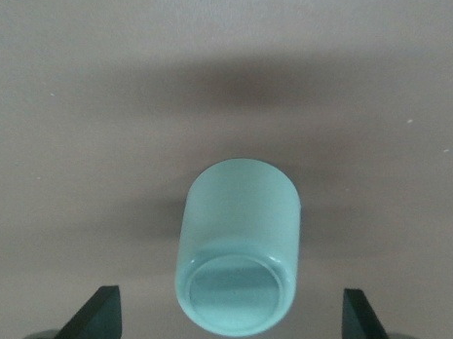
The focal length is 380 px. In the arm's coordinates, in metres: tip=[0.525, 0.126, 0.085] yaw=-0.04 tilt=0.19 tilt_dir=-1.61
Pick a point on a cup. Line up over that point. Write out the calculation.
Cup: at (239, 246)
Spot straight below the gripper: (236, 289)
Error right in the picture ≈ 0.002 m
Error up in the picture ≈ 0.021 m
Picture right, in the arm's axes = (cos(yaw), sin(yaw)) = (cos(-0.04), sin(-0.04)) = (0.999, -0.040)
Picture up, in the arm's axes = (-sin(yaw), cos(yaw)) = (0.040, 0.999)
Move = error right * picture right + error up * picture up = 0.002 * (0.999, -0.040) + 0.021 * (0.040, 0.999) = (0.003, 0.021) m
Goal = tip + move = (0.525, 0.126) + (0.003, 0.021) = (0.528, 0.147) m
Distance to move = sqrt(0.003^2 + 0.021^2) = 0.021 m
Lined up before moving (within 0.02 m)? 0.021 >= 0.02, so no
